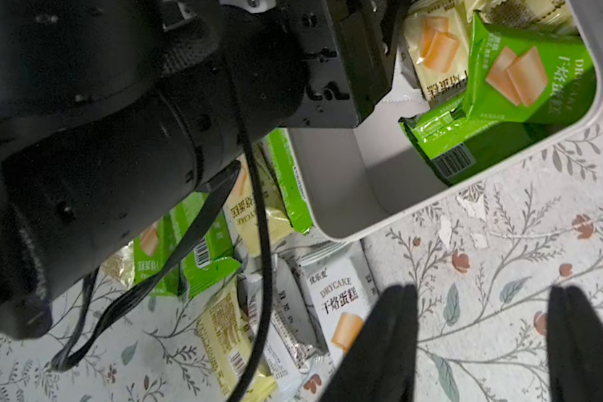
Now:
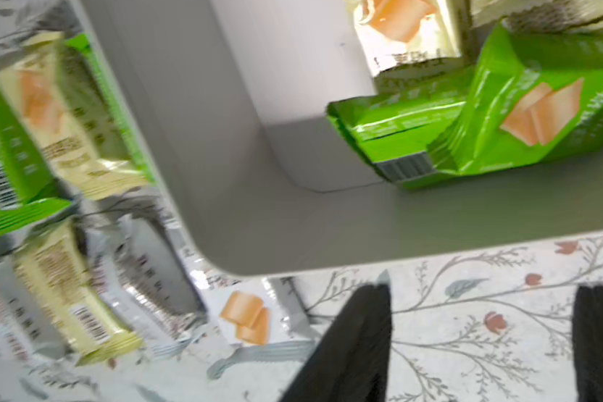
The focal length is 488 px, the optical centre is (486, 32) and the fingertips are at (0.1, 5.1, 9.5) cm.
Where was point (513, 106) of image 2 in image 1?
[492, 64]
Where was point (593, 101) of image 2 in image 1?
[557, 75]
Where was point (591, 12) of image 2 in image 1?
[540, 12]
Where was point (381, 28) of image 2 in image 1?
[431, 65]
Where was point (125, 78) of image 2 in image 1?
[292, 138]
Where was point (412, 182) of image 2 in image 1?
[458, 176]
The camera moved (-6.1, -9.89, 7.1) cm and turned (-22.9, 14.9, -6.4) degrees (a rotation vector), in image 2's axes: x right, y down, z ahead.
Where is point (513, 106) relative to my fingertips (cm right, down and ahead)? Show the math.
Match in image 1: (492, 64)
Lens distortion: small
Corrected for the turn = (492, 64) rotated by (22.9, -14.9, 6.4) degrees = (365, -148)
Disparity in y = -148 − 106 = -254 px
Pixels from centre = -148 − 32 = -180 px
Depth = (focal length × move down − pixels from centre × move ahead) / disparity = (488 × (-9.89) − (-180) × 7.1) / (-254) = (-4826.32 − (-1278)) / (-254) = -3548.32 / (-254) = 14.0 cm
Right of the camera = (x − centre x) × depth / focal length = (513 − 486) × 14.0 / 488 = 0.8 cm
Down from the camera = (y − centre y) × depth / focal length = (106 − 32) × 14.0 / 488 = 2.1 cm
From the fingertips = (right, down, depth) − fingertips = (0.8, 2.1, 14.0) − (0.1, 5.1, 9.5) = (0.7, -3.0, 4.5) cm
If I closed now, would that point be between the fingertips? no
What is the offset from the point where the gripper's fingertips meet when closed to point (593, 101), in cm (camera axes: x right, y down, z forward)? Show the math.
Match in image 1: (557, 75)
Lens distortion: small
Corrected for the turn = (557, 75) rotated by (22.9, -14.9, 6.4) degrees = (434, -125)
Disparity in y = -125 − 101 = -226 px
Pixels from centre = -125 − 32 = -157 px
Depth = (focal length × move down − pixels from centre × move ahead) / disparity = (488 × (-9.89) − (-157) × 7.1) / (-226) = (-4826.32 − (-1114.7)) / (-226) = -3711.62 / (-226) = 16.4 cm
Right of the camera = (x − centre x) × depth / focal length = (593 − 486) × 16.4 / 488 = 3.6 cm
Down from the camera = (y − centre y) × depth / focal length = (101 − 32) × 16.4 / 488 = 2.3 cm
From the fingertips = (right, down, depth) − fingertips = (3.6, 2.3, 16.4) − (0.1, 5.1, 9.5) = (3.5, -2.8, 6.9) cm
If I closed now, would that point be between the fingertips? no
